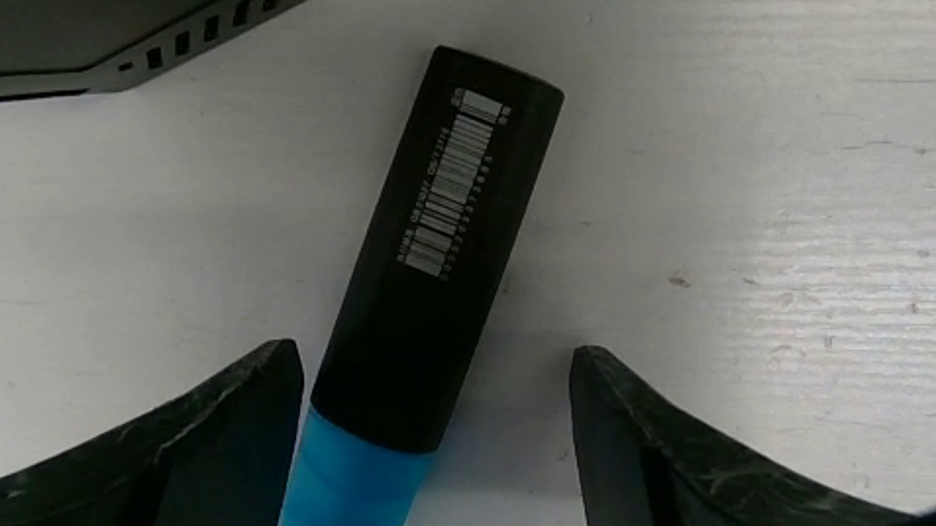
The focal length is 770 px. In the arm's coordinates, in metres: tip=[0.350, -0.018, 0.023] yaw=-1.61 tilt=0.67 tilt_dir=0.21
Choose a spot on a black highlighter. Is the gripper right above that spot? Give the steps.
Black highlighter: at (436, 260)
Spot straight below the gripper: (432, 362)
Error right in the image ≈ 0.003 m
Error up in the image ≈ 0.022 m
Image right, in the arm's axes = (cos(yaw), sin(yaw)) = (cos(-1.61), sin(-1.61)) = (-0.039, -0.999)
Image up, in the arm's axes = (-sin(yaw), cos(yaw)) = (0.999, -0.039)
Move = error right × image right + error up × image up = 0.003 × (-0.039, -0.999) + 0.022 × (0.999, -0.039) = (0.022, -0.004) m
Goal = tip + move = (0.350, -0.018) + (0.022, -0.004) = (0.372, -0.022) m
Distance to move = √(0.022² + (-0.004)²) = 0.022 m
Lined up (within 0.02 m)? 0.022 ≥ 0.02, so no
